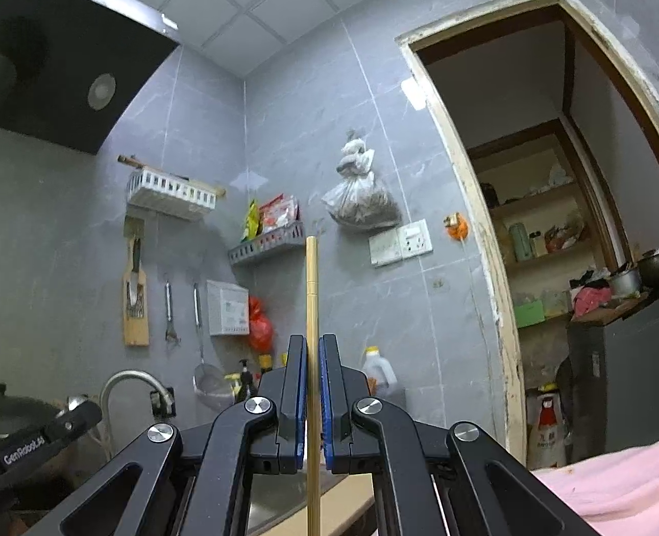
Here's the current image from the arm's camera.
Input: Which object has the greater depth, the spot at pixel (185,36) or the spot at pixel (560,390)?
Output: The spot at pixel (560,390)
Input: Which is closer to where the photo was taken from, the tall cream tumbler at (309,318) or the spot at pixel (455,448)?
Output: Can't see any tall cream tumbler
